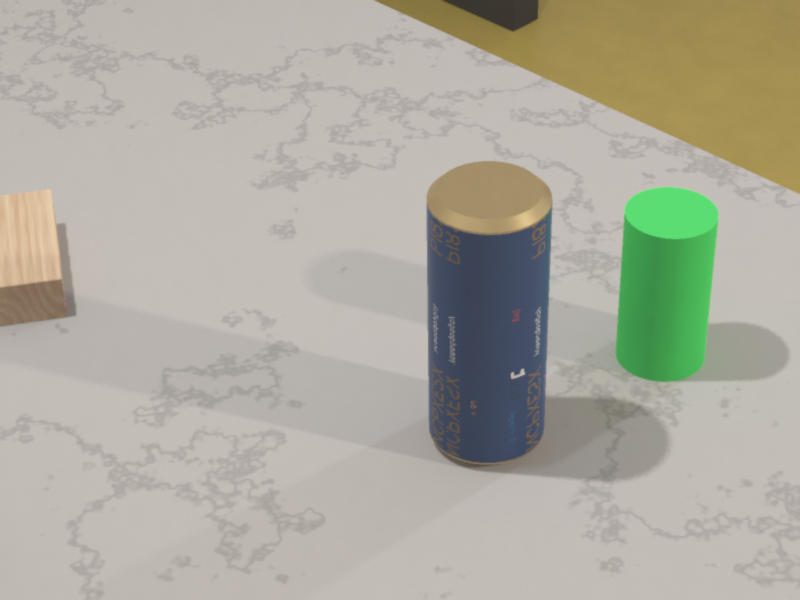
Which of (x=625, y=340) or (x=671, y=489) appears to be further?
(x=625, y=340)

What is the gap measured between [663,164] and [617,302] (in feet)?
0.443

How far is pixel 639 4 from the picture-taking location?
2.921m

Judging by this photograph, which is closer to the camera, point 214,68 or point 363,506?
point 363,506

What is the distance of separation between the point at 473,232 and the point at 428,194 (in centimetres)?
3.3

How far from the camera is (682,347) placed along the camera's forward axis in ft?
2.890

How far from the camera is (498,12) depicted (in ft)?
9.369

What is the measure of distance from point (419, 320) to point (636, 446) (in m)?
0.139

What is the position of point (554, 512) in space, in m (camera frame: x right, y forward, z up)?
(0.068, 0.820, -0.093)

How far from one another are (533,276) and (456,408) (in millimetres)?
76

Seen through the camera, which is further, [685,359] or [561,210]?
[561,210]

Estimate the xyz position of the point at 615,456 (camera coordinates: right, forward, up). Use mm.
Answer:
(98, 849, -71)

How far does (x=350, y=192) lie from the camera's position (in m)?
1.030

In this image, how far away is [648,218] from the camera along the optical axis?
85.6 centimetres

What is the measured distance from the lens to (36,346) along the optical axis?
3.027ft

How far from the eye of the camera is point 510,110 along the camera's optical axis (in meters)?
1.098

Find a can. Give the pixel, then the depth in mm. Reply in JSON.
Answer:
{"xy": [488, 310], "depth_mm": 789}

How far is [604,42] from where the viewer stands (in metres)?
2.824
